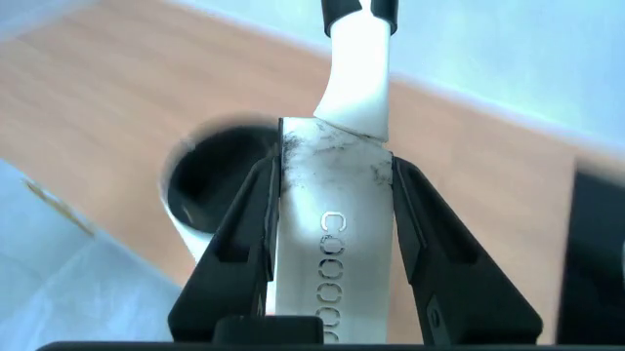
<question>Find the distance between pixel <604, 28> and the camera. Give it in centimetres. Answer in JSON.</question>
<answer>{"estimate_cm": 45.2}</answer>
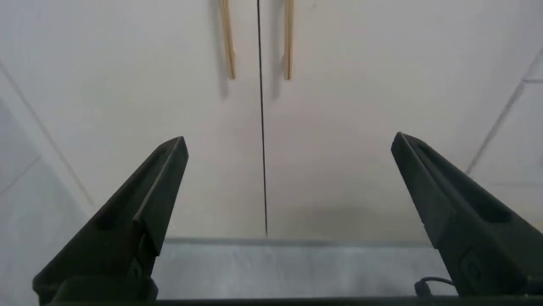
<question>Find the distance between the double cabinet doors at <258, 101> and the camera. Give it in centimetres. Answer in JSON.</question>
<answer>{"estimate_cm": 43.8}</answer>
